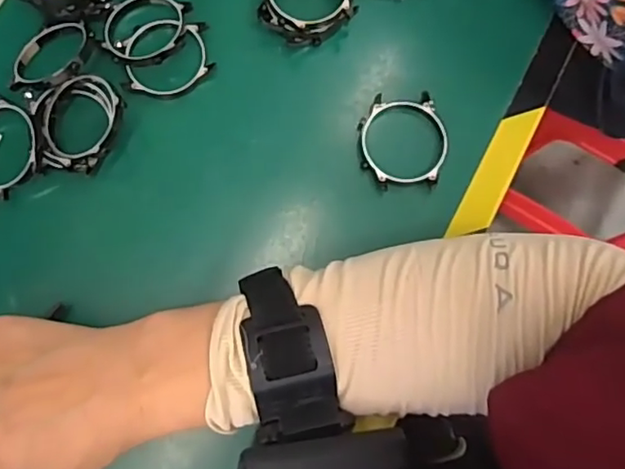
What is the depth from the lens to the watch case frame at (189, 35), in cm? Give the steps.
Edge pixels: (129, 89), (204, 38)
Actual span parallel to the image plane ≈ 5.0 cm
Apparent span = √((204 - 129)² + (89 - 38)²) = 91 px
Focal length ≈ 580 px
Distance = focal length × actual span / apparent span = 580 × 5.0 / 91 = 31.9 cm
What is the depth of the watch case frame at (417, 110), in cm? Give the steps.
Edge pixels: (424, 92), (424, 184)
Actual span parallel to the image plane ≈ 4.9 cm
Apparent span = 184 - 92 = 92 px
Distance = focal length × actual span / apparent span = 580 × 4.9 / 92 = 30.9 cm
